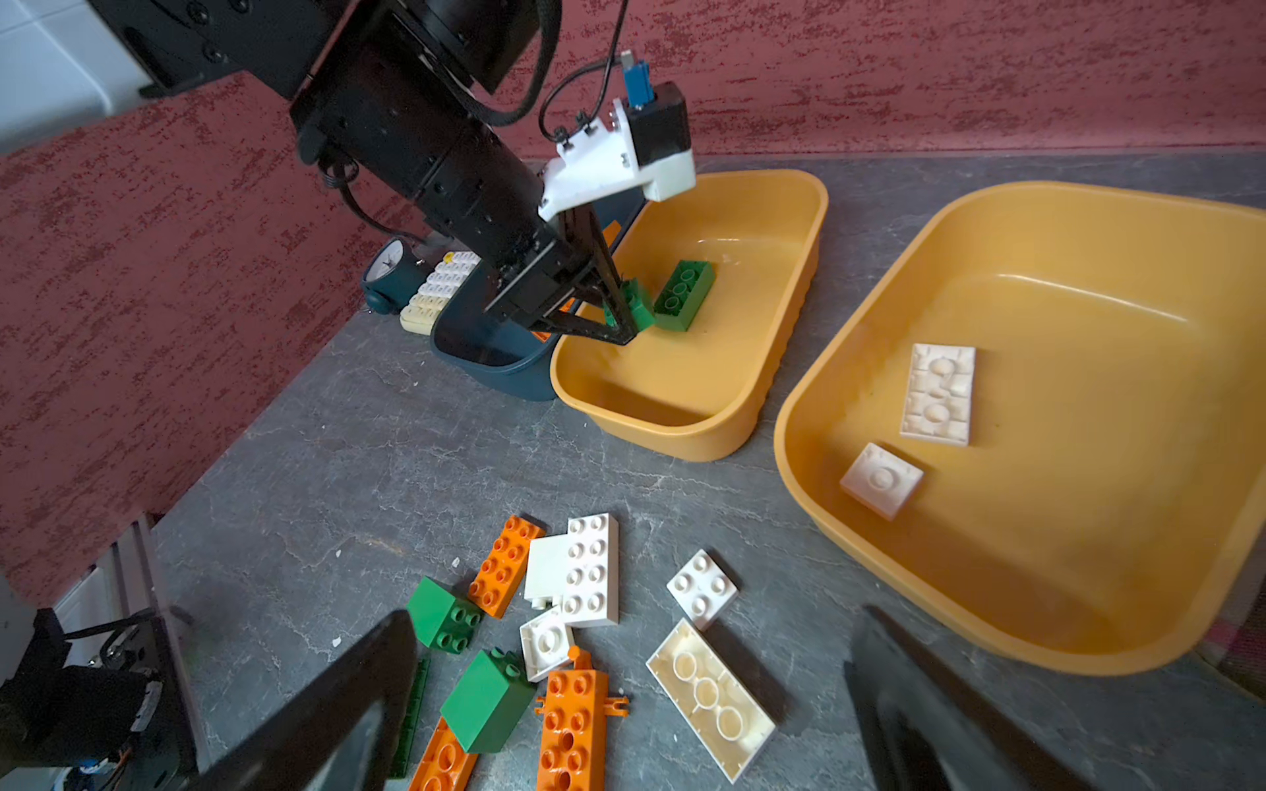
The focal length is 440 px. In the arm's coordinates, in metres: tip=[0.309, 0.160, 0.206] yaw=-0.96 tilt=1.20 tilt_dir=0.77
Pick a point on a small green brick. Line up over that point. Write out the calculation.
Small green brick: pixel (692, 278)
Where the gripper would land: (755, 728)
Offset right in the picture ≈ 0.003 m
Offset up in the picture ≈ 0.308 m
Picture right, in the arm's axes = (cos(yaw), sin(yaw)) = (cos(-0.96), sin(-0.96)) = (0.574, -0.819)
Picture up, in the arm's axes = (-sin(yaw), cos(yaw)) = (0.819, 0.574)
Move = offset right × picture right + offset up × picture up = 0.003 × (0.574, -0.819) + 0.308 × (0.819, 0.574) = (0.254, 0.174) m
Target = tip + move = (0.309, 0.160) + (0.254, 0.174) = (0.563, 0.334) m
Length of the move = √(0.254² + 0.174²) = 0.308 m
Lined up already (within 0.02 m)? 0.308 ≥ 0.02, so no
